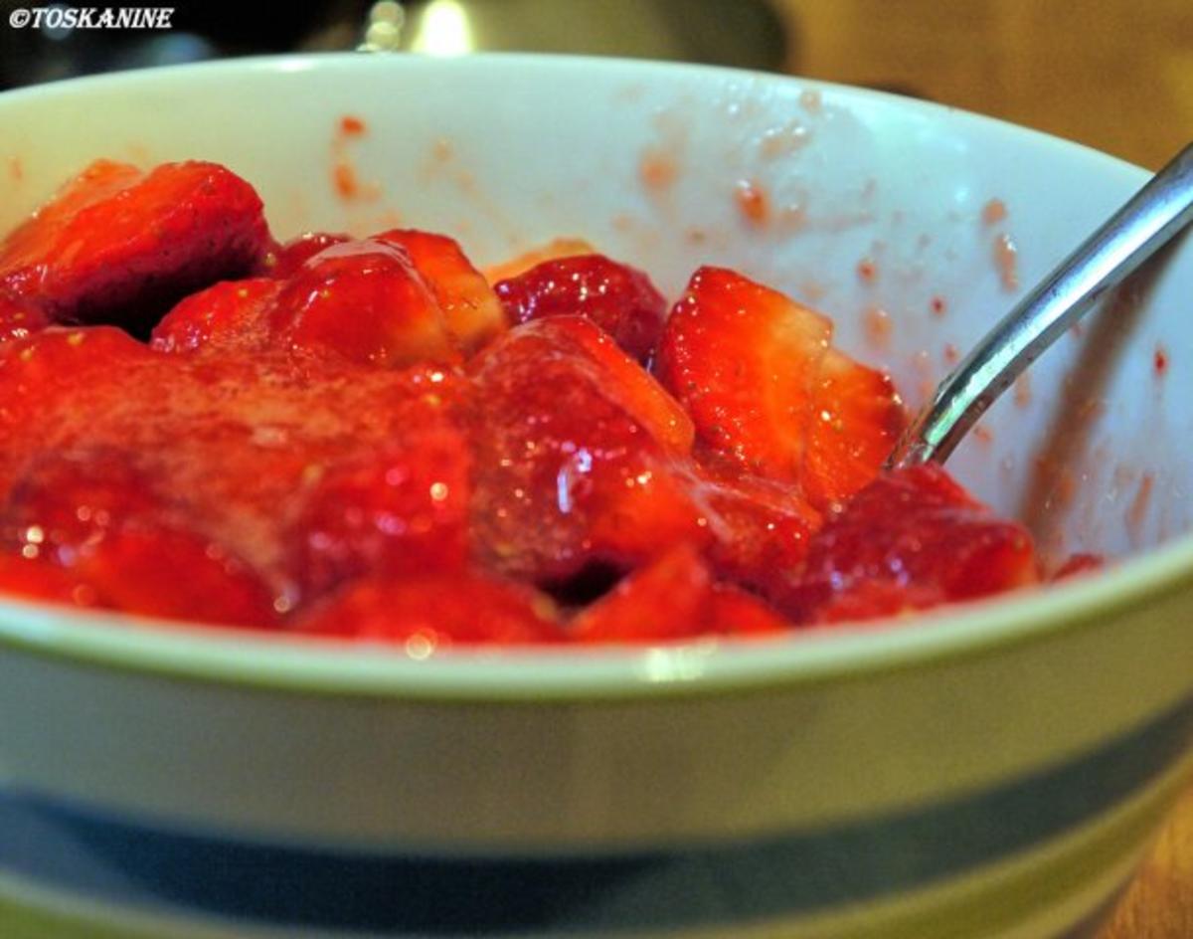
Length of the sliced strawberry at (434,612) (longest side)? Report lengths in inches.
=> 1.1 inches.
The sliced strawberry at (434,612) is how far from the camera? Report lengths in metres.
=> 0.253 metres.
